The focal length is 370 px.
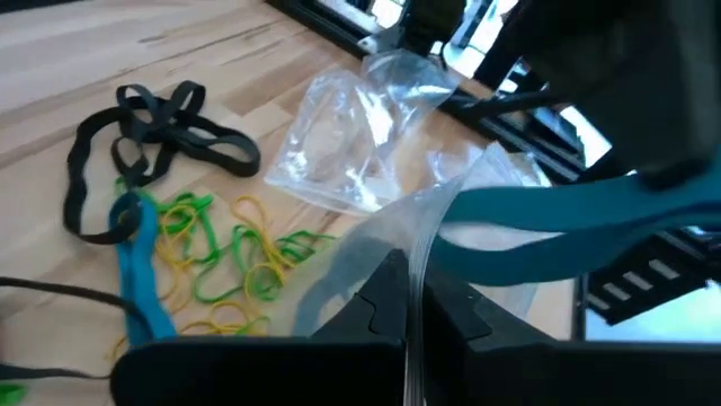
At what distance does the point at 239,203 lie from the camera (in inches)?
14.37

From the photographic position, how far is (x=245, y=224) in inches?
13.64

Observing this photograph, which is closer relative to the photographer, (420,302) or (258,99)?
(420,302)

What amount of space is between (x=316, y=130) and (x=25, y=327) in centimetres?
31.8

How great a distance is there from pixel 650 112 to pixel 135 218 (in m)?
0.329

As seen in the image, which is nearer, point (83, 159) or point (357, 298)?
point (357, 298)

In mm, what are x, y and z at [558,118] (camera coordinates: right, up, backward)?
(370, 167, -691)

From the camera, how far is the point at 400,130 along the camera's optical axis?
520 mm

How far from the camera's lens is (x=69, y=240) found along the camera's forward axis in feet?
0.941

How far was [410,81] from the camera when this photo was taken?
55.3 cm

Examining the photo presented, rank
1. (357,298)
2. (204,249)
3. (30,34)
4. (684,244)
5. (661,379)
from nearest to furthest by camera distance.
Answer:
(661,379) < (357,298) < (204,249) < (30,34) < (684,244)

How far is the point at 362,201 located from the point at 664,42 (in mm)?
340

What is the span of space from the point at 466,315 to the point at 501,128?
2.044 ft

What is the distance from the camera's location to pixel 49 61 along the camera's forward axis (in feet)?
1.307

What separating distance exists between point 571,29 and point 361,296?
4.04 inches

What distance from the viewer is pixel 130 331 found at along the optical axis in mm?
255

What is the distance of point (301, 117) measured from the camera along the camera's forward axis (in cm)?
44.4

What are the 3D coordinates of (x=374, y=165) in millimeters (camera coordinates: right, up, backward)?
(13, 53, -470)

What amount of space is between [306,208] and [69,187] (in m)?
0.208

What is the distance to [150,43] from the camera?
0.478 metres

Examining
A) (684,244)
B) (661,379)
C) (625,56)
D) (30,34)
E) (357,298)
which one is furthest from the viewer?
(684,244)

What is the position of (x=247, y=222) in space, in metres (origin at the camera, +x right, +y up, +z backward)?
(-0.113, -0.016, -0.353)

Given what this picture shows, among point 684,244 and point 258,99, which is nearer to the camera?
point 258,99
